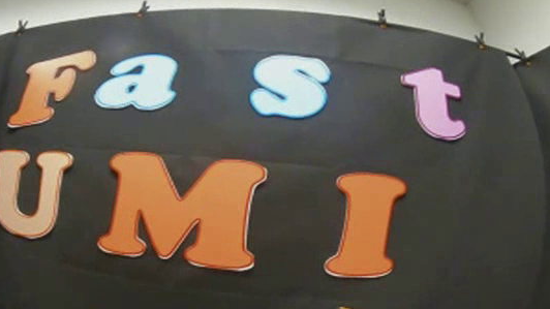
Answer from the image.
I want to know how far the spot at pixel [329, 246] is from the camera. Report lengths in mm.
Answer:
720
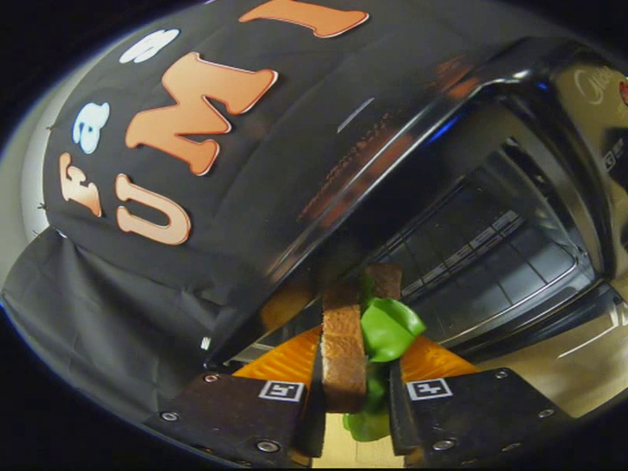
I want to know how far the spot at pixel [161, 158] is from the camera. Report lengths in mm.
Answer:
588
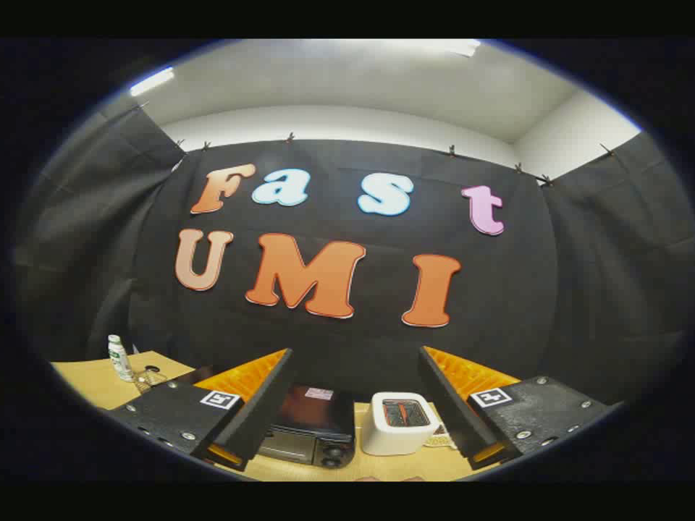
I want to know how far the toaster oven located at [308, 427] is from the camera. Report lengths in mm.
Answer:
328
